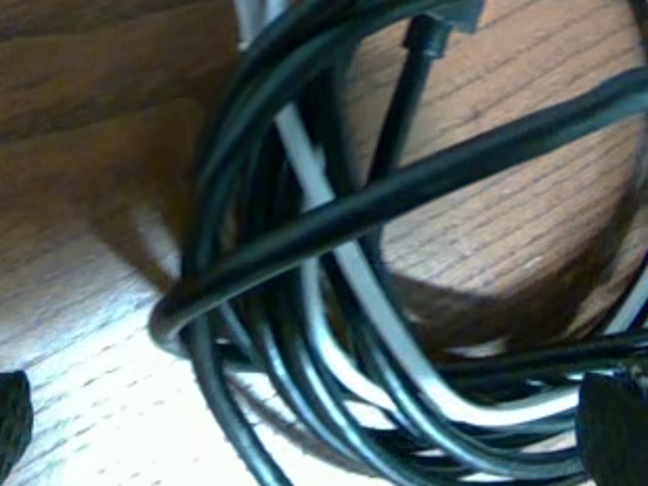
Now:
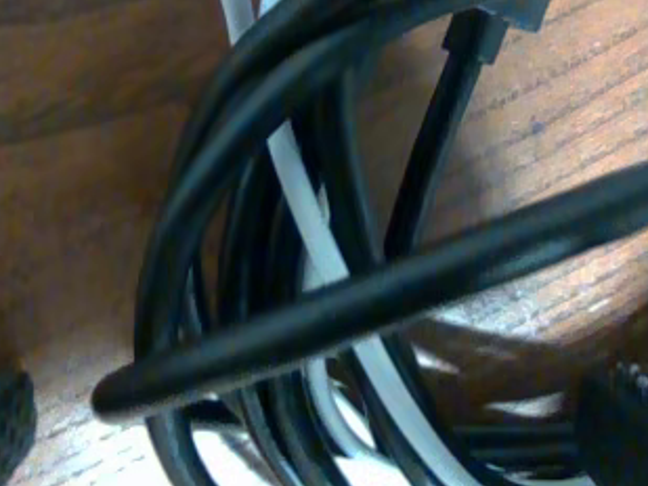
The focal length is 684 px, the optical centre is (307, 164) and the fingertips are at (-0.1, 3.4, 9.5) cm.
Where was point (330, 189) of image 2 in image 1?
[325, 147]
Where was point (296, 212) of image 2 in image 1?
[298, 168]
